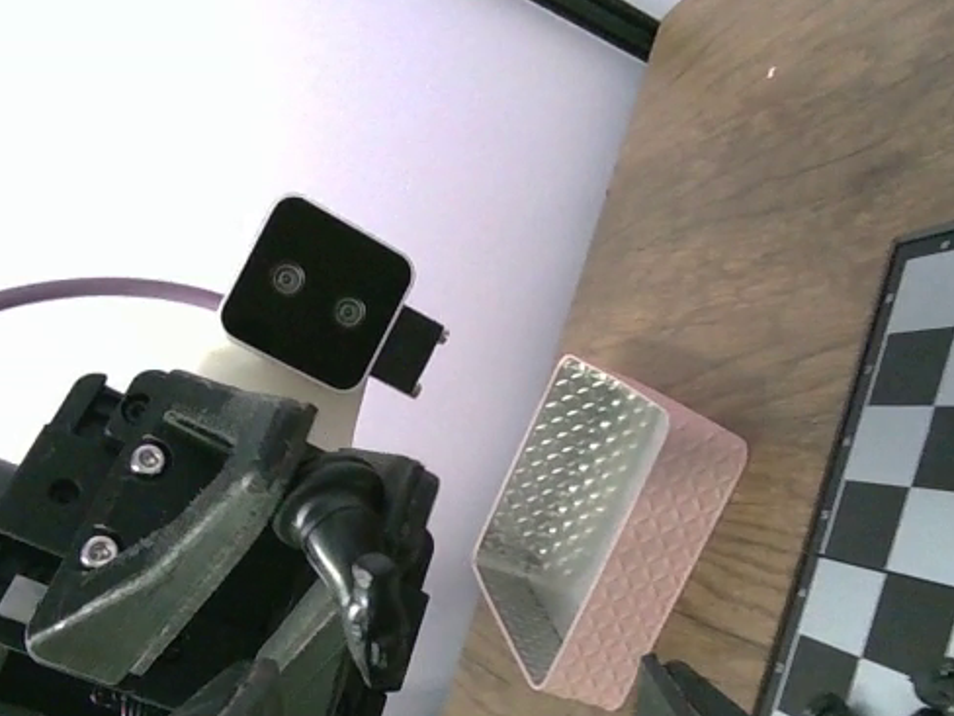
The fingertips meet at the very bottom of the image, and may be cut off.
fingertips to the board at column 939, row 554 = 0.234 metres.
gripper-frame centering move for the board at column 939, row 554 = 0.165 metres to the right and 0.076 metres down.
